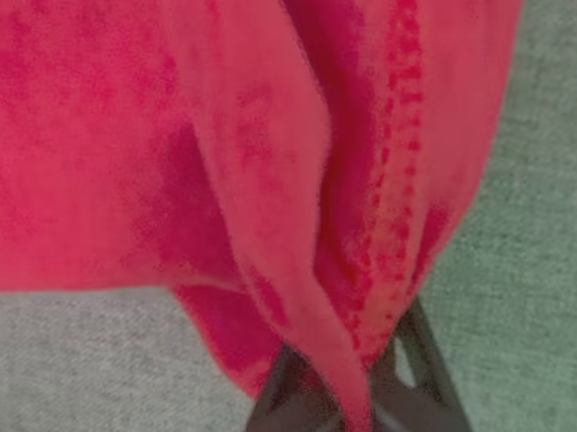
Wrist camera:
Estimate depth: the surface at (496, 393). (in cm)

Close to 11.6 centimeters.

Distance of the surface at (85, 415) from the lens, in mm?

Roughly 146 millimeters.

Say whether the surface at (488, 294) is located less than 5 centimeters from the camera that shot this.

nope

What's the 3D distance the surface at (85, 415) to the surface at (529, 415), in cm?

Around 8.4 centimeters.

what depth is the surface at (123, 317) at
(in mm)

It's 134 millimeters away.

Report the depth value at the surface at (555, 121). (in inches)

Around 3.9 inches.

